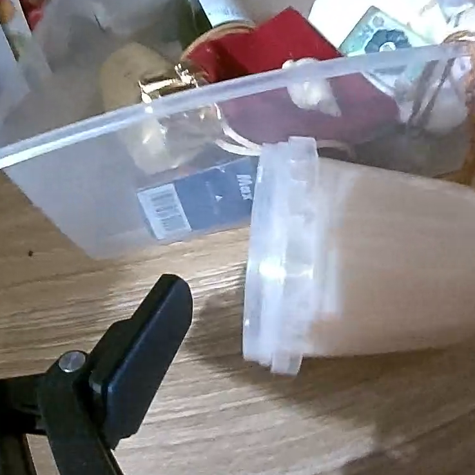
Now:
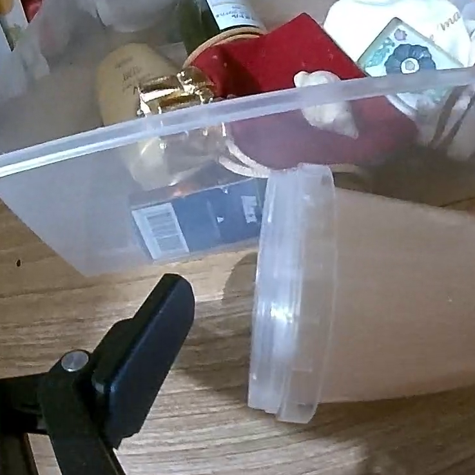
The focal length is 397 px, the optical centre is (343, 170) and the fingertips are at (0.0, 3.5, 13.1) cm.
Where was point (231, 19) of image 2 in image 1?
[223, 16]
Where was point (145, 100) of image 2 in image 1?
[146, 91]
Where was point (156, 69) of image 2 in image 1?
[154, 64]
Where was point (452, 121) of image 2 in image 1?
[427, 96]
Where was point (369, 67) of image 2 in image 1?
[350, 52]
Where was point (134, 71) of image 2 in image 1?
[134, 68]
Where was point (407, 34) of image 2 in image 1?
[384, 20]
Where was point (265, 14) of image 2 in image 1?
[254, 10]
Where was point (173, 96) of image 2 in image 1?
[171, 86]
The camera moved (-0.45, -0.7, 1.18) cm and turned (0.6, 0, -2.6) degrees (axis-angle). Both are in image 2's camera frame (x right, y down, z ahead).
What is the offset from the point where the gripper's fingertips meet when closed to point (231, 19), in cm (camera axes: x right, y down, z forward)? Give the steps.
Match in image 1: (223, 16)
Lens distortion: too large to triangulate
Depth: about 16.4 cm
Right of the camera: about -5.0 cm
Down from the camera: about -6.8 cm
Offset = (right, down, depth) - fingertips = (-5.0, -6.8, 16.4) - (0.0, 3.5, 13.1) = (-5.0, -10.3, 3.3) cm
Would the fingertips close on that exact spot? no
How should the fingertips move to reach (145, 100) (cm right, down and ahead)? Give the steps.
Match in image 1: (146, 91)
Lens distortion: too large to triangulate
Depth: about 11.8 cm
Right of the camera: about -6.5 cm
Down from the camera: about -2.3 cm
Offset = (right, down, depth) - fingertips = (-6.5, -2.3, 11.8) - (0.0, 3.5, 13.1) = (-6.5, -5.8, -1.3) cm
Would the fingertips close on that exact spot? no
